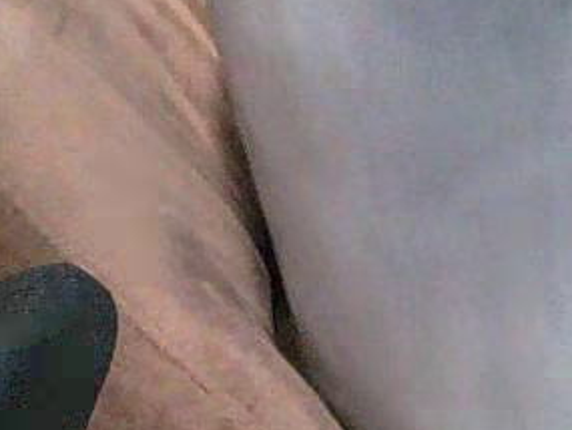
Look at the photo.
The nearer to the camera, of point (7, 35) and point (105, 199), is point (105, 199).
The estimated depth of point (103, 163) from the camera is 15.8 inches.
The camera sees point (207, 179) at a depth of 19.3 inches.
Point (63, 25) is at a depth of 18.4 inches.
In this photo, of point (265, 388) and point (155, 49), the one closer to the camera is point (265, 388).
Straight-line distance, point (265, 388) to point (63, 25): 9.6 inches.
